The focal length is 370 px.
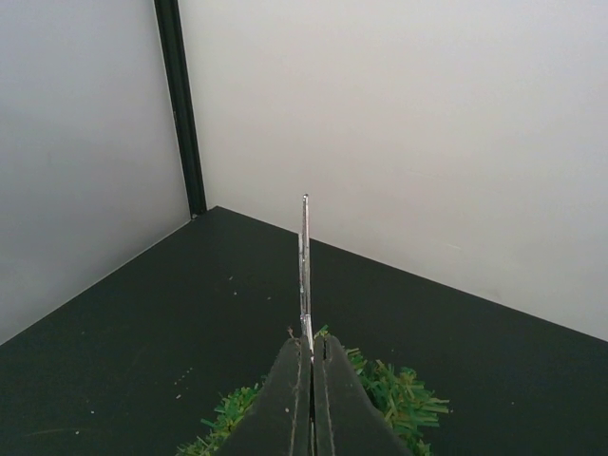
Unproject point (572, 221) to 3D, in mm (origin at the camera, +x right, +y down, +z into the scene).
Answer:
(369, -10, 498)

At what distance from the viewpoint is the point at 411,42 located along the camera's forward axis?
0.49m

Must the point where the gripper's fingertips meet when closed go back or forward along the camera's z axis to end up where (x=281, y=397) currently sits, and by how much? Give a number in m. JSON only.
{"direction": "back", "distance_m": 0.032}

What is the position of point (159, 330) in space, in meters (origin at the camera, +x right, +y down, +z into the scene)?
(-0.213, 0.152, 0.559)

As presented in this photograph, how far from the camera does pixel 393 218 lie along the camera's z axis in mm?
640

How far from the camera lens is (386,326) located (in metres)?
0.57

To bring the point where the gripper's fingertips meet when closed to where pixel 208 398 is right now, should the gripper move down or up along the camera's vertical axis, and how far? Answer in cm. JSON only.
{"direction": "down", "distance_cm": 18.1}

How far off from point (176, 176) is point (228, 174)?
0.12m

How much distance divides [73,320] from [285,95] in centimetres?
49.8

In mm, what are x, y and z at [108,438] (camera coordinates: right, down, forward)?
(-222, 242, 426)

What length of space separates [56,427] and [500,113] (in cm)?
67.3

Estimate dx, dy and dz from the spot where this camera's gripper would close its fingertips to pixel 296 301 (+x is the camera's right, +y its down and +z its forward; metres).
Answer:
(-0.008, 0.086, 0.518)

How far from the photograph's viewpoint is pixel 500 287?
0.60 meters

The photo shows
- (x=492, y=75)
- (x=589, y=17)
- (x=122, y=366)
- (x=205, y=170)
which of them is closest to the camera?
(x=589, y=17)

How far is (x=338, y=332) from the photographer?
55.5 centimetres

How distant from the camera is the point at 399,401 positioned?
0.620 feet

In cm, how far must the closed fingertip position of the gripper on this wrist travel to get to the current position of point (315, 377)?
2.3

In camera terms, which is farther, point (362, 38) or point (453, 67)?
point (362, 38)

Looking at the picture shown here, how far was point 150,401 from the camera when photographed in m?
0.46

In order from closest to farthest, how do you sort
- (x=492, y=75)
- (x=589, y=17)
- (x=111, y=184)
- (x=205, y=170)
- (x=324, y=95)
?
(x=589, y=17) → (x=492, y=75) → (x=324, y=95) → (x=111, y=184) → (x=205, y=170)

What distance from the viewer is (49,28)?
1.724ft

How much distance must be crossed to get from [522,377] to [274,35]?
62.2 cm

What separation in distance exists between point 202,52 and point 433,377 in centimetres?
66.3

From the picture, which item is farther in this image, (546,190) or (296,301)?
(296,301)

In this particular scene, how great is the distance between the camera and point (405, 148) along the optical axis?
57.1 centimetres

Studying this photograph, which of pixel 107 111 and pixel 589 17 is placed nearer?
pixel 589 17

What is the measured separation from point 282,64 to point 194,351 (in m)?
0.47
